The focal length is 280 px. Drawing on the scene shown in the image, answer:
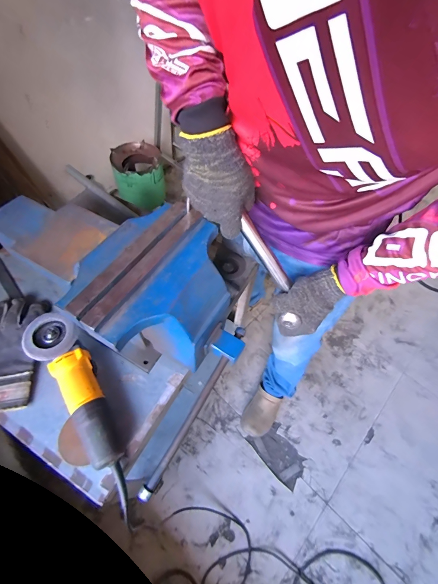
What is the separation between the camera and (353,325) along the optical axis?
4.091 ft

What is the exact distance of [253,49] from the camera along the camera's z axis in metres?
0.20

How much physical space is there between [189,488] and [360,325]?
949 mm

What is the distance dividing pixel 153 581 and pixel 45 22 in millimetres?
1917

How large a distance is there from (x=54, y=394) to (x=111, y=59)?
1515 millimetres

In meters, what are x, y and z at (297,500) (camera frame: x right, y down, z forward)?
(0.251, 0.668, 0.888)

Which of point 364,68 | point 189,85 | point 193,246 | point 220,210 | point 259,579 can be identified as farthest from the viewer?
point 259,579

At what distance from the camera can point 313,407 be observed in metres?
1.05

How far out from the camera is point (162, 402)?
21.20 inches

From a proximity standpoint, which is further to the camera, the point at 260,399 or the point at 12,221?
the point at 260,399

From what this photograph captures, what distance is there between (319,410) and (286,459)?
0.22m

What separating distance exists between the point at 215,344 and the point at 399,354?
3.437ft

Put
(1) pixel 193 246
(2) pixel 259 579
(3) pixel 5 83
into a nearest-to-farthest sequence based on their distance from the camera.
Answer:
1. (1) pixel 193 246
2. (2) pixel 259 579
3. (3) pixel 5 83

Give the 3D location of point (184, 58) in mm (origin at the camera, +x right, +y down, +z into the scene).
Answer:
(-35, -239, 284)

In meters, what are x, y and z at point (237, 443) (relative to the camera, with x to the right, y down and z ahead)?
(0.064, 0.534, 0.975)

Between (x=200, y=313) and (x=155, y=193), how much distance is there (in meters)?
1.12

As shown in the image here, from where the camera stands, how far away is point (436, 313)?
1.30m

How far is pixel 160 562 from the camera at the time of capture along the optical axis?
798 millimetres

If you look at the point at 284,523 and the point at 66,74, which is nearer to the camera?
the point at 284,523

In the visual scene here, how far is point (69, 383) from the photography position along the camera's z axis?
487 millimetres

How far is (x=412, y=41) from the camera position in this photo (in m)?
0.13

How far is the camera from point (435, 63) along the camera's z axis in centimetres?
13.3

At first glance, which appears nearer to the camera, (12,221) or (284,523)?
(12,221)
